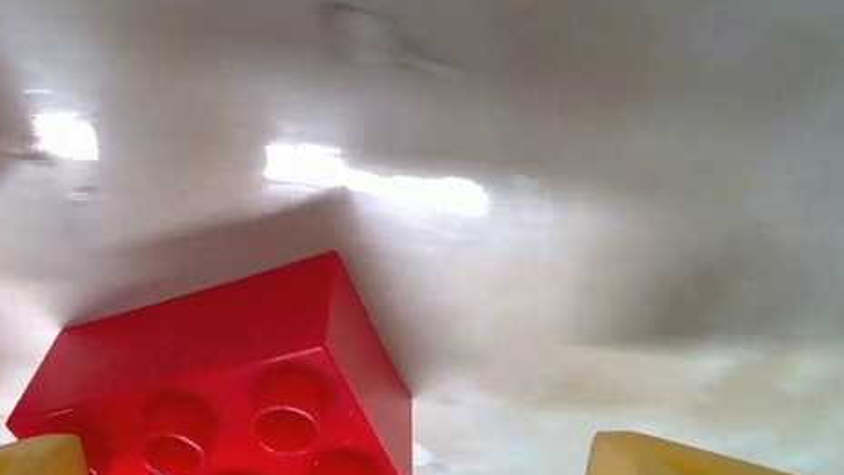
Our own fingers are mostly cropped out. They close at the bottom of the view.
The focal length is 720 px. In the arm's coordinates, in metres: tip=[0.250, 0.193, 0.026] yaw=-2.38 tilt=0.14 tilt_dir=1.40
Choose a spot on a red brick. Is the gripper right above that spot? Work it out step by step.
Red brick: at (230, 417)
Going straight down, the gripper lands at: (339, 466)
Offset right in the image: about -0.015 m
Offset up in the image: about 0.005 m
Image right, in the arm's axes = (cos(yaw), sin(yaw)) = (cos(-2.38), sin(-2.38)) = (-0.724, -0.690)
Image up, in the arm's axes = (-sin(yaw), cos(yaw)) = (0.690, -0.724)
Move = offset right * image right + offset up * image up = -0.015 * (-0.724, -0.690) + 0.005 * (0.690, -0.724) = (0.014, 0.007) m
New position = tip + move = (0.250, 0.193) + (0.014, 0.007) = (0.264, 0.200) m
Length of the move = sqrt(0.014^2 + 0.007^2) = 0.016 m
Lined up (within 0.02 m)? 0.016 < 0.02, so yes
